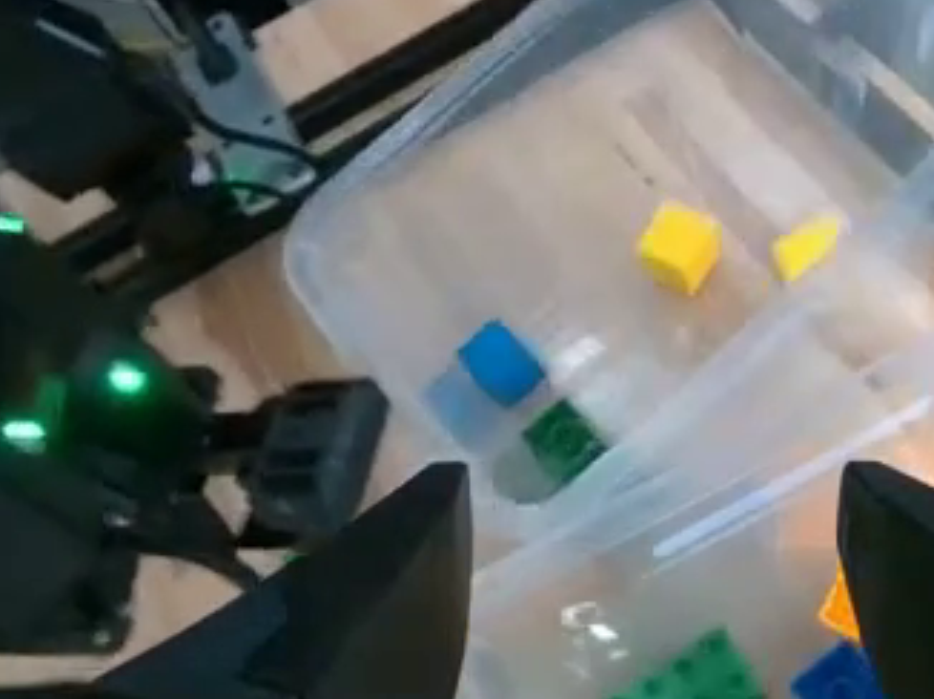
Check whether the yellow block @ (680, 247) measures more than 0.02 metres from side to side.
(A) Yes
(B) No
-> (A) Yes
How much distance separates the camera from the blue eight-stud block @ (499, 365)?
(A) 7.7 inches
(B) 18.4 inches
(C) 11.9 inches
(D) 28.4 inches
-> (B) 18.4 inches
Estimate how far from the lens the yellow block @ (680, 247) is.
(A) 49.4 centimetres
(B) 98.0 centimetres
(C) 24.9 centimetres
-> (A) 49.4 centimetres
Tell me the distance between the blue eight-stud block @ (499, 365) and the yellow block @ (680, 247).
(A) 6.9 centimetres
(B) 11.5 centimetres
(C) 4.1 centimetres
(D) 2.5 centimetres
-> (B) 11.5 centimetres
